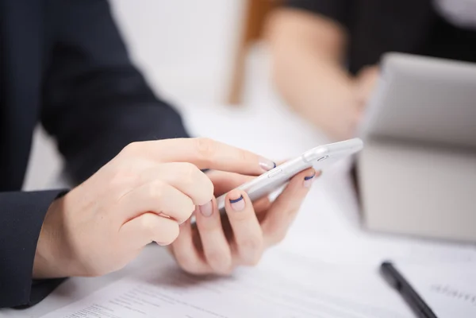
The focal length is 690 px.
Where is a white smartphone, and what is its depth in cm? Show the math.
Pixel: (296, 167)
Edge pixels: (216, 203), (361, 140)
Apparent size = sqrt((361 - 216)^2 + (203 - 140)^2) = 158 px
Physical size ≈ 10.8 cm
Distance = focal length * physical size / apparent size = 690 * 10.8 / 158 = 47.2 cm
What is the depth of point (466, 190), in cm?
65.9
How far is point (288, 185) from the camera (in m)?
0.50
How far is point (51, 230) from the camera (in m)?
0.50
